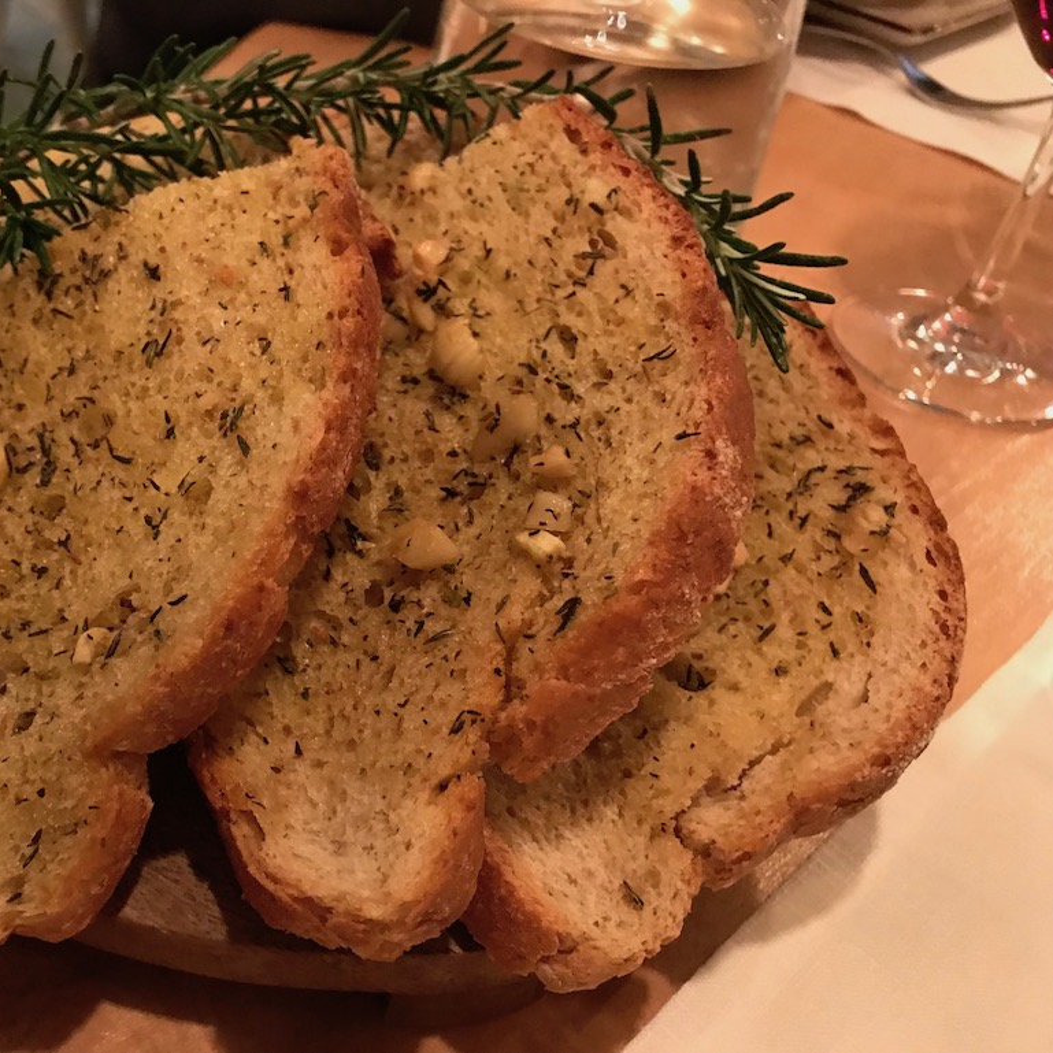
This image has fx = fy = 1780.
The depth of the toasted bread slice at (492,531) is 28.2 cm.
The direct distance between the toasted bread slice at (492,531) and the surface at (629,341) works out to 4.0 cm.
From the surface at (556,264) to the surface at (448,193) it is 2.8 cm.
